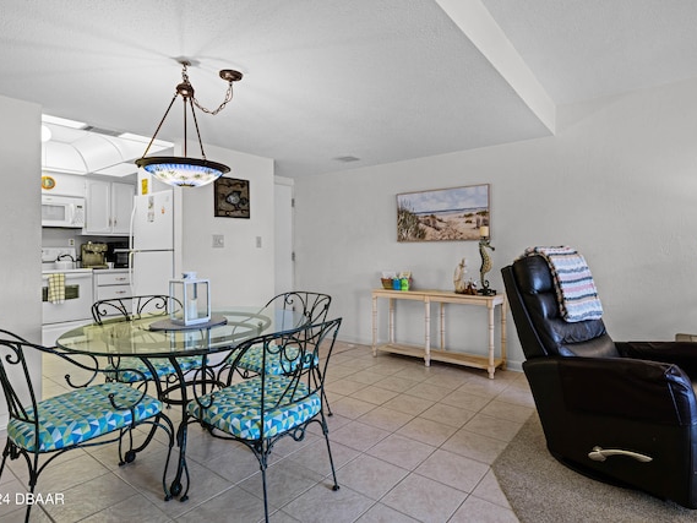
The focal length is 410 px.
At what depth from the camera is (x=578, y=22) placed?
90.8 inches

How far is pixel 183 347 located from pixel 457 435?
5.68 feet

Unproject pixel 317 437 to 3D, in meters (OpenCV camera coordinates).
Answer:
(-0.19, 1.09, 2.51)

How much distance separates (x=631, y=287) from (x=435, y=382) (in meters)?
1.77

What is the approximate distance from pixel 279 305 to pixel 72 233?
9.90 ft

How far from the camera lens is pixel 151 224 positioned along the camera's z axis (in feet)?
13.1

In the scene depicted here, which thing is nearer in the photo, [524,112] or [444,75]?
[444,75]

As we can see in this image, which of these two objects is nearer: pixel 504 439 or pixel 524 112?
pixel 504 439

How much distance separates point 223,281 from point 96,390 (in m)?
2.11

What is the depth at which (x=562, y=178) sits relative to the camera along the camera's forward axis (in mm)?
3550

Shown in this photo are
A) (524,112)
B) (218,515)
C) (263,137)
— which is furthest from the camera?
(263,137)

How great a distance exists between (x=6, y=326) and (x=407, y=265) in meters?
3.48

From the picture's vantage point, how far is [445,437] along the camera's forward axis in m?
2.50

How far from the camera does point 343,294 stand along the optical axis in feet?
17.2

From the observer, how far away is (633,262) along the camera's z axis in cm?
321

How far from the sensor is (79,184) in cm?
540

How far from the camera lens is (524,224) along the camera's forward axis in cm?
378

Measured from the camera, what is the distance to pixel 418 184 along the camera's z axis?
4.49m

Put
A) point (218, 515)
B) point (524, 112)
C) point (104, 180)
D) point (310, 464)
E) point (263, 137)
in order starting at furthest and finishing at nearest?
point (104, 180) > point (263, 137) > point (524, 112) > point (310, 464) > point (218, 515)

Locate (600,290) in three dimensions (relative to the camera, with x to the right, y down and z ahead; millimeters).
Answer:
(2121, 247, 3369)

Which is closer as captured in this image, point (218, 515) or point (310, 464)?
point (218, 515)

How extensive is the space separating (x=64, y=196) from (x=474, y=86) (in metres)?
5.22

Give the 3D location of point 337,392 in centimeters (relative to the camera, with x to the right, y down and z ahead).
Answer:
(-9, 108, 336)
